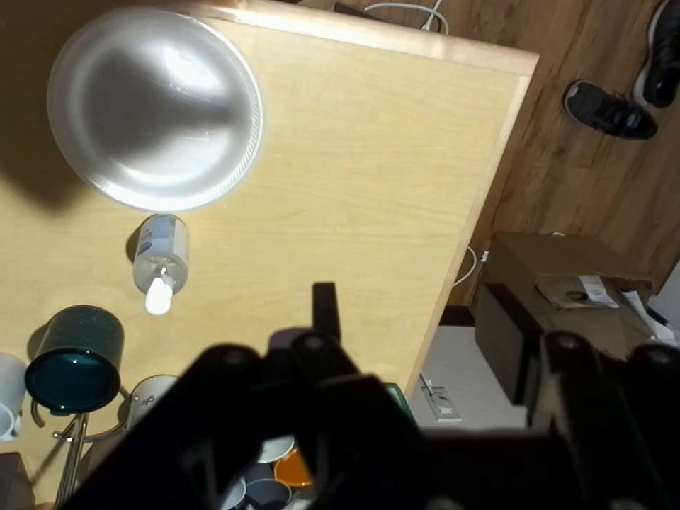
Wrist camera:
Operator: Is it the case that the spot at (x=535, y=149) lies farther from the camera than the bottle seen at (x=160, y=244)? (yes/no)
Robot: Yes.
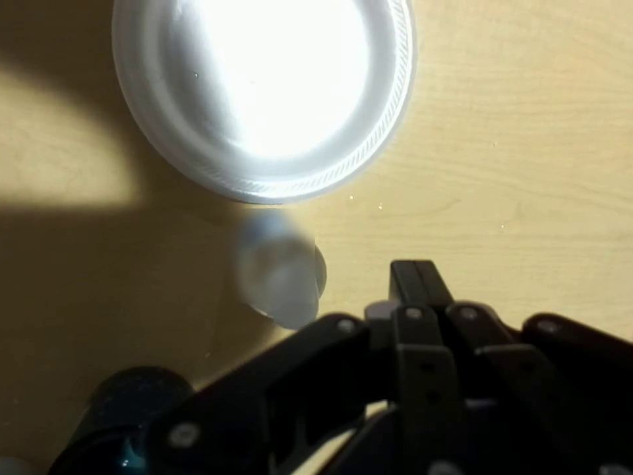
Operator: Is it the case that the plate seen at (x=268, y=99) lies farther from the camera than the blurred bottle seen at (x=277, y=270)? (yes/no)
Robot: Yes.
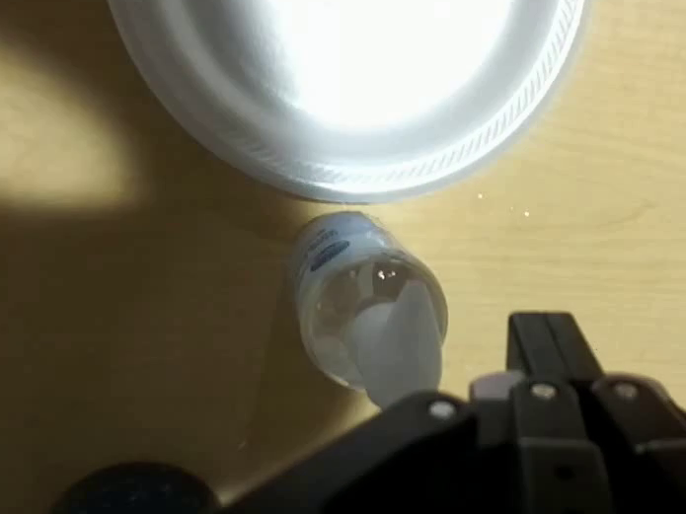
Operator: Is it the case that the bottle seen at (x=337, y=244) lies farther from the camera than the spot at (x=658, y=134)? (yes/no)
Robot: No.
